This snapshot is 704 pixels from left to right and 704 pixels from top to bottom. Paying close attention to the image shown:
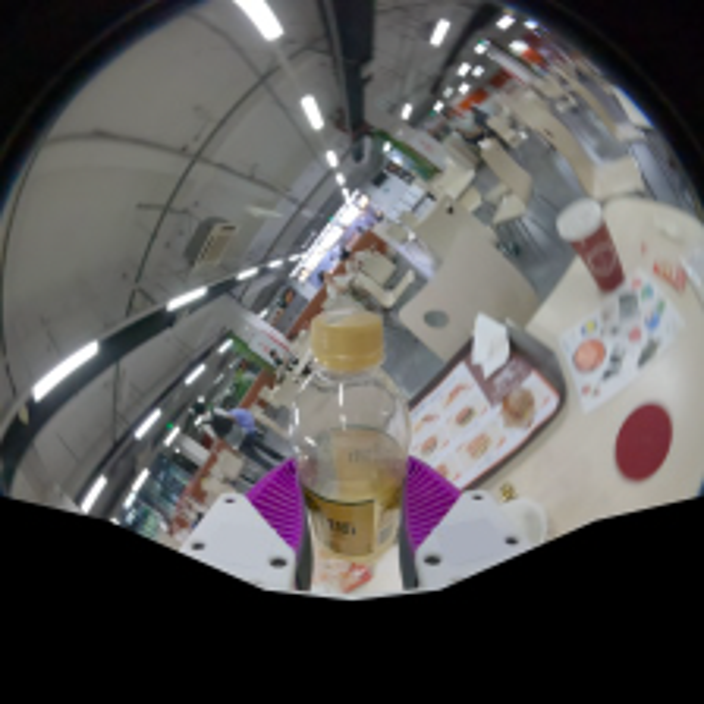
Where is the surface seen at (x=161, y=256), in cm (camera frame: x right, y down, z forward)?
(-303.6, -149.2, 335.2)

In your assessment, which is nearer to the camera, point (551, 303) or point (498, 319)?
point (551, 303)

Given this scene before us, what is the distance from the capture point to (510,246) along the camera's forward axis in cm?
212.5

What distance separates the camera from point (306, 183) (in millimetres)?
5760

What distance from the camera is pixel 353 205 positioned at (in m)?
6.176

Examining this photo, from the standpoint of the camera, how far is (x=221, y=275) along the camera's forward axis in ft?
17.697

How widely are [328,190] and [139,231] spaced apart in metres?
5.119

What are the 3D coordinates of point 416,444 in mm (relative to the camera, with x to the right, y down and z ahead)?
(119, 179, 493)

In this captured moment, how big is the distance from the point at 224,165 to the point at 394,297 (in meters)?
3.247

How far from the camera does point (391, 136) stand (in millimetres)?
4816

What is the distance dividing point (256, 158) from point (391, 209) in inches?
143.21

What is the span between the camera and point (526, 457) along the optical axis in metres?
0.281

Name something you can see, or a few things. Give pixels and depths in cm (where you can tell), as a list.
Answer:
- wide curved ceiling (158, 190): 232.8 cm
- white table (583, 454)
- pale cap (353, 331): 9.1 cm
- red cup (579, 234)
- clear plastic bottle (353, 441)

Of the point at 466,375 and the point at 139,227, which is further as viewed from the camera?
the point at 139,227

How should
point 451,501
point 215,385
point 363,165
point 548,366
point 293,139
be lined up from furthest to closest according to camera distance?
point 215,385 → point 363,165 → point 293,139 → point 548,366 → point 451,501

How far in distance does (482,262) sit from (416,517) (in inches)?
28.13

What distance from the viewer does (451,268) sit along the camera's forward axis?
661 mm

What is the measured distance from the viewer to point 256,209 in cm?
311.9
